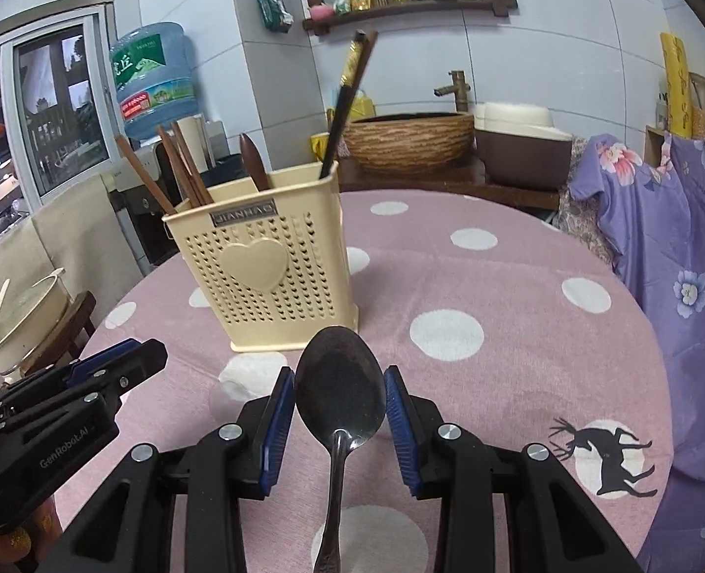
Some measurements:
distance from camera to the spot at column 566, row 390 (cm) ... 19
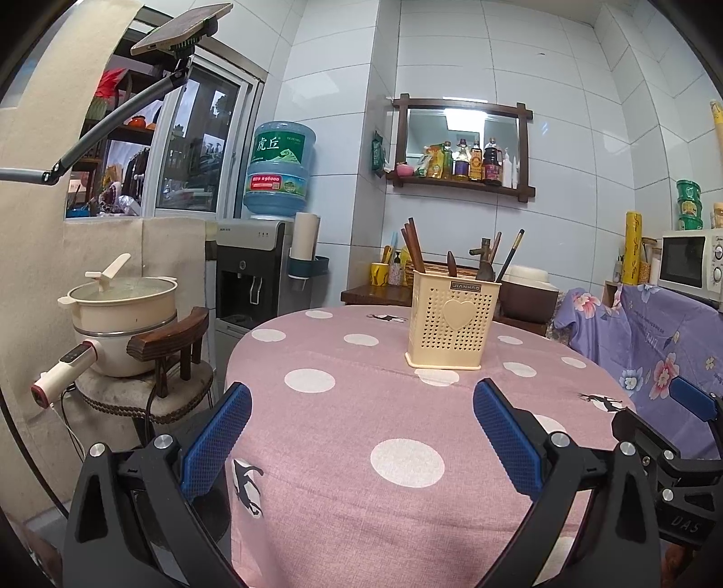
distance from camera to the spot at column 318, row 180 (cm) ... 110
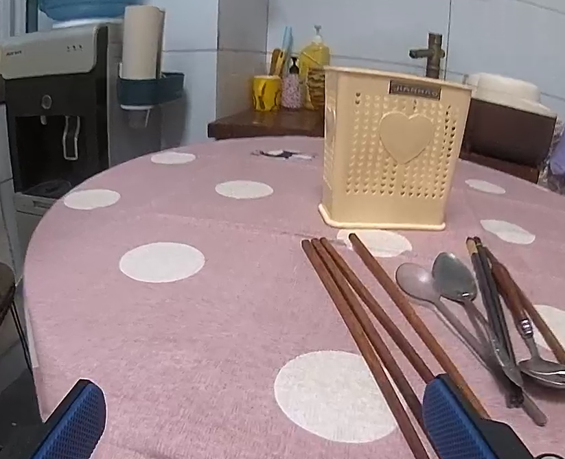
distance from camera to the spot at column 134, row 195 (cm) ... 48
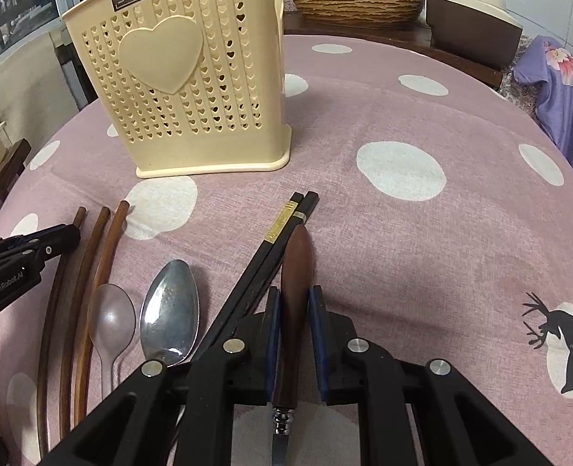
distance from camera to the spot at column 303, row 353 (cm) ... 11
